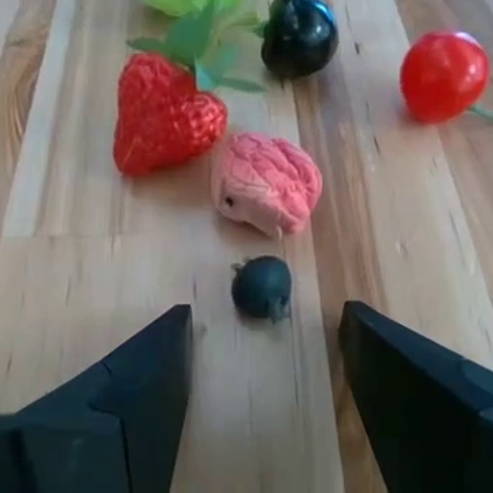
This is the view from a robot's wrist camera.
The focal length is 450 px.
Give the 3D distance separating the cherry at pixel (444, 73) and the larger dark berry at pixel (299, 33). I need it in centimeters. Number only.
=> 4.4
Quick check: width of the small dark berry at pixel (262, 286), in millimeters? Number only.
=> 14
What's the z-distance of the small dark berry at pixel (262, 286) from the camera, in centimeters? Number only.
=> 10.5
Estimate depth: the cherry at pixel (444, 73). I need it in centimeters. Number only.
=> 12.6
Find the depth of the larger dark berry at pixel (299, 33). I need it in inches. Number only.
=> 5.4
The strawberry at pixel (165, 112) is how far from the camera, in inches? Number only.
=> 4.5
